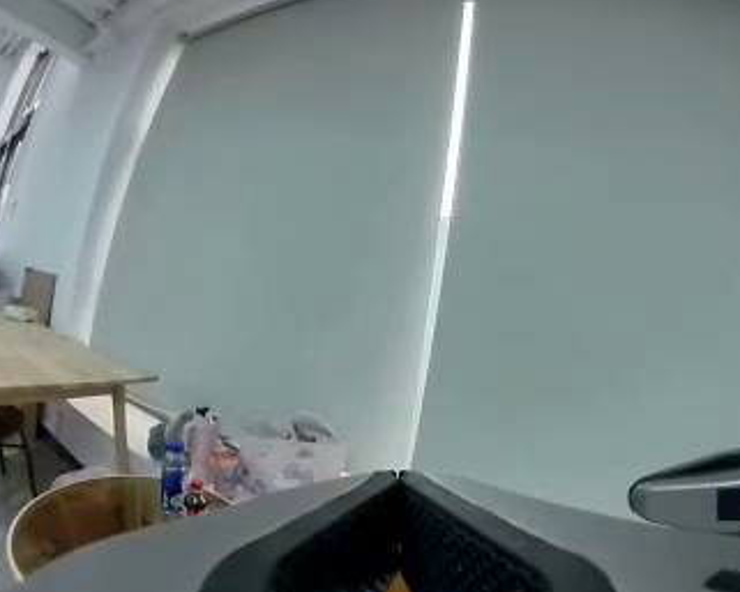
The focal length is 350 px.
Camera-to-point at column 201, row 344 range? In centimeters, please. Tell me briefly. Answer: About 135.3 centimetres.
Tell me the distance from the viewpoint to the point at column 370, row 65. In centimeters, please. Tell me briefly. Answer: About 119.8 centimetres from the camera.
Camera-to-point at column 572, row 291 range? In centimeters, please. Tell me briefly. Answer: Roughly 85.9 centimetres from the viewpoint.
Which one is closer up, the point at column 459, row 111 or the point at column 148, row 40? Tell me briefly. Answer: The point at column 459, row 111 is the nearer one.
camera to the point at column 524, row 275 distance pls
In centimeters, please. Tell me briefly. Answer: That's 91.4 centimetres.
What's the camera's distance to the point at column 167, row 233? In centimeters, please. Tell me briefly. Answer: Roughly 151.2 centimetres.
